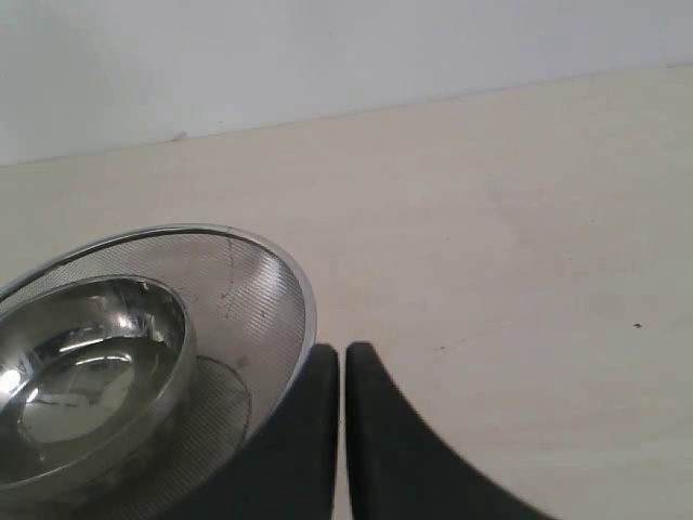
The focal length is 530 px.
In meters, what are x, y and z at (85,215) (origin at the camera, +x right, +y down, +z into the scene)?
(-0.274, -0.022, 0.567)

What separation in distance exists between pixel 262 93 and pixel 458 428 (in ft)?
1.600

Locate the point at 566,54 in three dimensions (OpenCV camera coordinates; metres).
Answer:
(0.262, -0.214, 0.636)

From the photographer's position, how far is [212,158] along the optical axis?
0.635m

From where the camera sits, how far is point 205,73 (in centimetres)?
64.1

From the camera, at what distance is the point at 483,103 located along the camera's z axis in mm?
642

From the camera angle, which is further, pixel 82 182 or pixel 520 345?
pixel 82 182

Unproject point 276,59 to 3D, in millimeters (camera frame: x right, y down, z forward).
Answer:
(-81, -208, 631)

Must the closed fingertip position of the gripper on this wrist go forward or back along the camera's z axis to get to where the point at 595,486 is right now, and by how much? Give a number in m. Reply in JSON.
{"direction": "forward", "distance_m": 0.137}

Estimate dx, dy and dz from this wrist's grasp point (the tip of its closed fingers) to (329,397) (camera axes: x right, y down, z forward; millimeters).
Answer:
(-2, -5, -29)

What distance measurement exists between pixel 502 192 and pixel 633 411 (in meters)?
0.233

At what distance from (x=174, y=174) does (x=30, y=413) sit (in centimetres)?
34.0

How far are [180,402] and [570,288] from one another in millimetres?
260

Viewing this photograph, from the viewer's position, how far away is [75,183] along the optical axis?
63.5 cm

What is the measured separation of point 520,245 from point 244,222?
249 millimetres

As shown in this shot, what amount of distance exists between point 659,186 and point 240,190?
0.388m

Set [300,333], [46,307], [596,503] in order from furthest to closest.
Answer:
[46,307]
[300,333]
[596,503]

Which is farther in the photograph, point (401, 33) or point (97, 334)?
point (401, 33)

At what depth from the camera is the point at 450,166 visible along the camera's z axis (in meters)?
0.530

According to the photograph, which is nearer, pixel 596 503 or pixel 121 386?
pixel 596 503

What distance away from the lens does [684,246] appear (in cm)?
38.4

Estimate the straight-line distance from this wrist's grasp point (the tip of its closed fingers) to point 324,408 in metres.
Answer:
0.034

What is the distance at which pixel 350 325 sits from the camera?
14.61 inches

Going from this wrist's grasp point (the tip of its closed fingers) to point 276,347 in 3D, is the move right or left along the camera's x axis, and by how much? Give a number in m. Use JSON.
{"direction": "left", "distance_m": 0.042}

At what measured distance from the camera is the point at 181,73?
64.0 cm

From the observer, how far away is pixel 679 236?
0.393 metres

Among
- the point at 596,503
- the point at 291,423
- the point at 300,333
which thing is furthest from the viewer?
the point at 300,333
